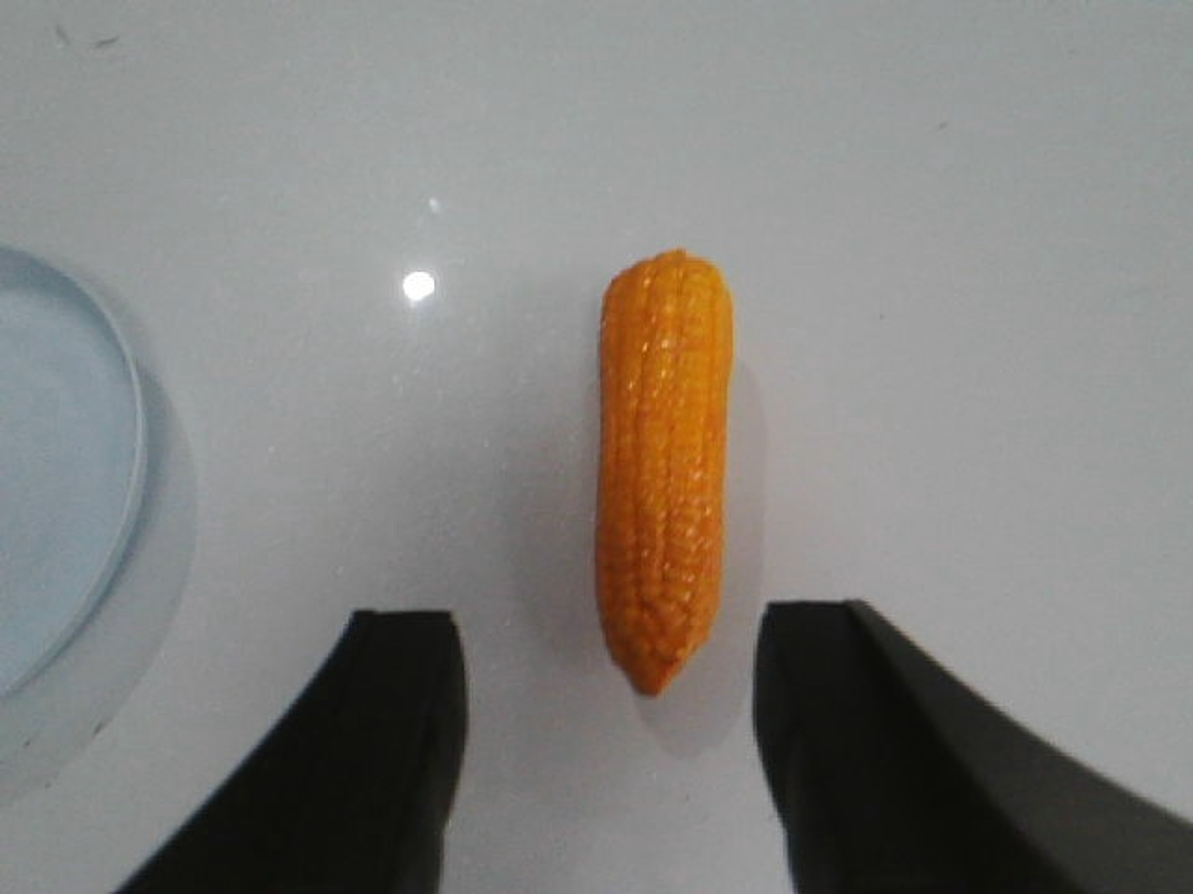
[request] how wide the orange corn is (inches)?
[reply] about 1.4 inches
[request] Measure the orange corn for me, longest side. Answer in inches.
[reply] about 5.4 inches
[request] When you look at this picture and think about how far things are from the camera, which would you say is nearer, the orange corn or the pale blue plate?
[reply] the orange corn
